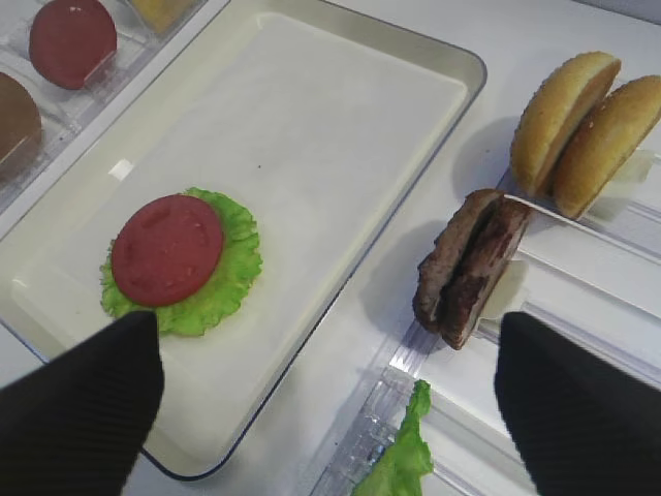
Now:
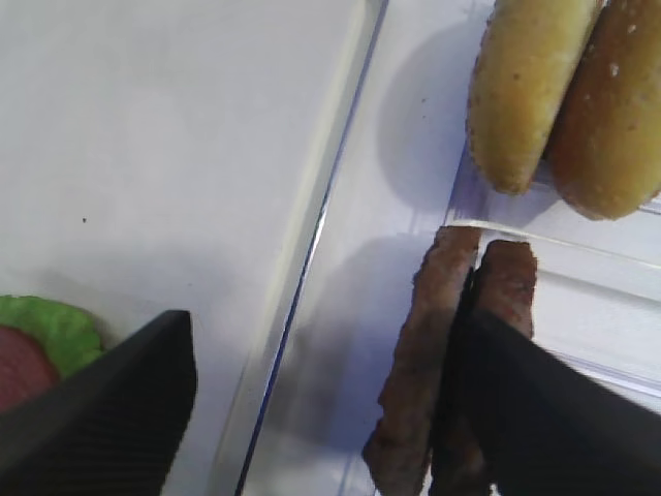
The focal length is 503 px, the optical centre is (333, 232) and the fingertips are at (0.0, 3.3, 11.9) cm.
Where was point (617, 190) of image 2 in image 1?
[581, 182]
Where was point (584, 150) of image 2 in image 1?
[569, 165]
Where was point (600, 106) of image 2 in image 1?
[581, 141]
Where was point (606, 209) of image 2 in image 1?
[575, 196]
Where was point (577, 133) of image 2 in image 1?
[568, 157]
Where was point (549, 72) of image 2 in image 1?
[557, 113]
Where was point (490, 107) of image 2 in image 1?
[525, 129]
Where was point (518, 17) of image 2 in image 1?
[548, 88]
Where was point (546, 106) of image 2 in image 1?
[552, 130]
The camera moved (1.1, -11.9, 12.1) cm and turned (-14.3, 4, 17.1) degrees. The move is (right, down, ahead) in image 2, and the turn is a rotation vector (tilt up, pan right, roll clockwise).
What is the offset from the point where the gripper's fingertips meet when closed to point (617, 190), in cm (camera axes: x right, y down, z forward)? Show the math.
Match in image 1: (581, 182)
Lens distortion: small
With the camera's turn undone = (581, 182) rotated by (14.3, -4, -17.1) degrees = (510, -16)
Disparity in y = -16 - 190 = -206 px
Pixels from centre = -16 - 232 = -248 px
Depth = (focal length * move down - pixels from centre * move ahead) / disparity = (503 * (-11.9) - (-248) * 12.1) / (-206) = (-5985.7 - (-3000.8)) / (-206) = -2984.9 / (-206) = 14.5 cm
Right of the camera = (x - centre x) * depth / focal length = (617 - 333) * 14.5 / 503 = 8.2 cm
Down from the camera = (y - centre y) * depth / focal length = (190 - 232) * 14.5 / 503 = -1.2 cm
Offset = (right, down, depth) - fingertips = (8.2, -1.2, 14.5) - (0.0, 3.3, 11.9) = (8.2, -4.5, 2.6) cm
Would the fingertips close on that exact spot? no
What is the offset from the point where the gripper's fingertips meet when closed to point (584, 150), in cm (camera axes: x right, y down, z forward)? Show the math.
Match in image 1: (569, 165)
Lens distortion: small
With the camera's turn undone = (569, 165) rotated by (14.3, -4, -17.1) degrees = (495, -32)
Disparity in y = -32 - 150 = -182 px
Pixels from centre = -32 - 232 = -264 px
Depth = (focal length * move down - pixels from centre * move ahead) / disparity = (503 * (-11.9) - (-264) * 12.1) / (-182) = (-5985.7 - (-3194.4)) / (-182) = -2791.3 / (-182) = 15.3 cm
Right of the camera = (x - centre x) * depth / focal length = (584 - 333) * 15.3 / 503 = 7.6 cm
Down from the camera = (y - centre y) * depth / focal length = (150 - 232) * 15.3 / 503 = -2.5 cm
Offset = (right, down, depth) - fingertips = (7.6, -2.5, 15.3) - (0.0, 3.3, 11.9) = (7.6, -5.8, 3.4) cm
Would the fingertips close on that exact spot? no
